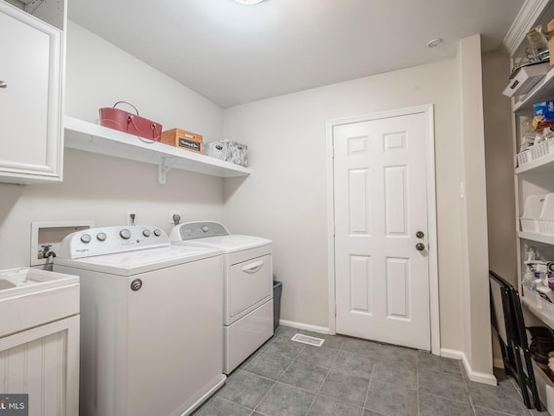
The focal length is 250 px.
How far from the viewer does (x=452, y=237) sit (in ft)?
6.81

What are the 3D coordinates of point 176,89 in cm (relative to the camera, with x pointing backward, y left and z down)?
(-241, 97, -114)

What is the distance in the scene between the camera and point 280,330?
100 inches

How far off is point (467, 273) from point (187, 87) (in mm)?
2916

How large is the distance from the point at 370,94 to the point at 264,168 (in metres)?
1.26

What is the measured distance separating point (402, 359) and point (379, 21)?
2.49 meters

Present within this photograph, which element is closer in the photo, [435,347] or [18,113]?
[18,113]

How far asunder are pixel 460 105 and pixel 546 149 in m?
0.66

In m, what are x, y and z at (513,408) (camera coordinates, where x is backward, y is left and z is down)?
(-1.52, -1.40, 1.19)

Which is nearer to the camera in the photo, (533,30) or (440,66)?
(533,30)

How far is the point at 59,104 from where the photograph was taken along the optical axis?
1252mm

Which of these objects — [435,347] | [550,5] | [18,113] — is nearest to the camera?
[18,113]

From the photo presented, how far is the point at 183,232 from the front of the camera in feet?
7.12

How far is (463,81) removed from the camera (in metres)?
1.85

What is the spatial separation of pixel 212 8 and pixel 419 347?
2.96 m

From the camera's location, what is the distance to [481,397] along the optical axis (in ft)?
5.33

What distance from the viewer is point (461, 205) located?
6.48ft

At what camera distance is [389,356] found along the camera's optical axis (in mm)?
2091

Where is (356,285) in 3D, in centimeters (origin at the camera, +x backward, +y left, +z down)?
(-238, -75, 73)

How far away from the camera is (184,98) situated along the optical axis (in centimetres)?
250

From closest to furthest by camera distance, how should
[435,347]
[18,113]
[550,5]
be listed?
[18,113]
[550,5]
[435,347]

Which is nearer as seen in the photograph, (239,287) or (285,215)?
(239,287)

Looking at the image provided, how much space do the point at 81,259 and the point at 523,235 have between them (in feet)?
9.15
